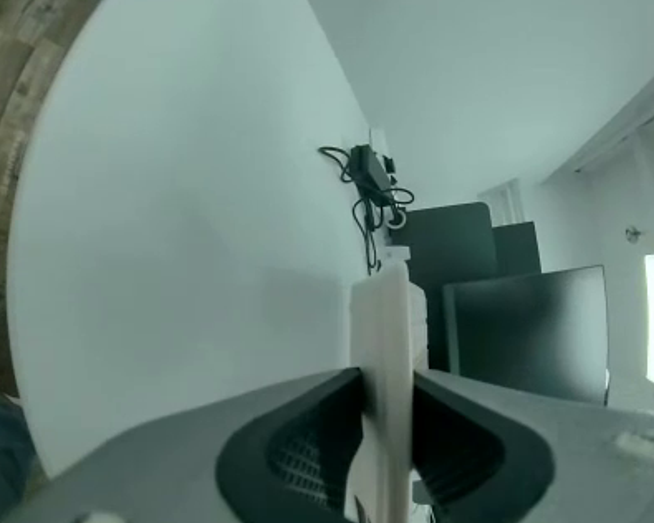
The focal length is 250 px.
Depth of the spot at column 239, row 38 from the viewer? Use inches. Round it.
5
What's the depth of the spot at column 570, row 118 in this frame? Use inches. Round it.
42
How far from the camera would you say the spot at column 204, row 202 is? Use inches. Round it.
5
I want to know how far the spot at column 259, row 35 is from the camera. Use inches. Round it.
6
